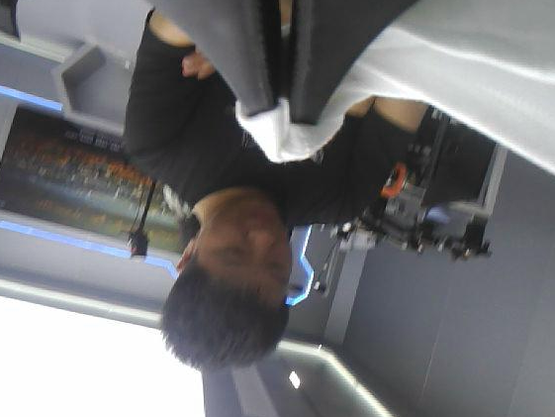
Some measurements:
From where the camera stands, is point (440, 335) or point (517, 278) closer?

Point (517, 278).

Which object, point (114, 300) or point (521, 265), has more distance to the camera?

Point (114, 300).

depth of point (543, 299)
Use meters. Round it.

3.0 m.

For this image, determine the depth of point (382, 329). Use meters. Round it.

4.7 m.

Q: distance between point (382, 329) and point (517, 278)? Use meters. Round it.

1.7 m.

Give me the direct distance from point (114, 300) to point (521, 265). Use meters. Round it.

3.4 m.

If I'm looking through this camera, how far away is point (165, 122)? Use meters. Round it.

0.7 m.

